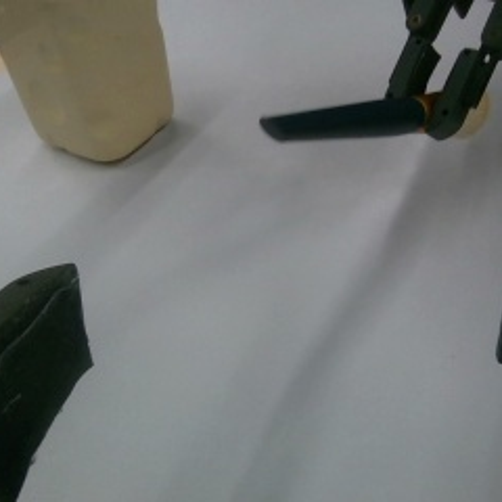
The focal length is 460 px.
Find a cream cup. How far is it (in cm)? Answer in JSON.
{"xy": [84, 72], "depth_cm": 25.7}
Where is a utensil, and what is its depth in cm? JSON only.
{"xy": [344, 118], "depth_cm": 18.3}
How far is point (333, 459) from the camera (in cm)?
17.7
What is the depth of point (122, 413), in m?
0.193
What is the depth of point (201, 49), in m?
0.431
